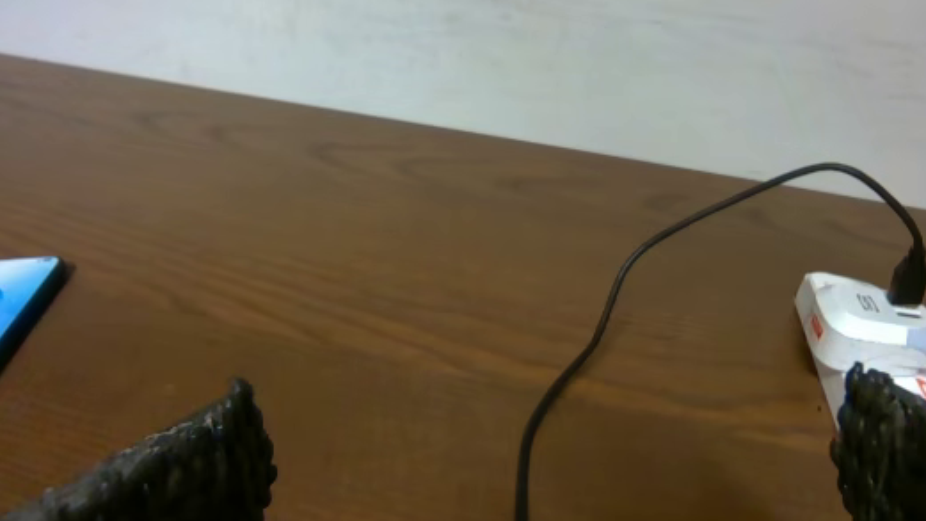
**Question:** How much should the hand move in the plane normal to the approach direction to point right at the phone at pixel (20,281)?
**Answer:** left by 31.6 cm, then down by 10.0 cm

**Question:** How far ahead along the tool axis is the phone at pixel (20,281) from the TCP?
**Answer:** ~22.7 cm

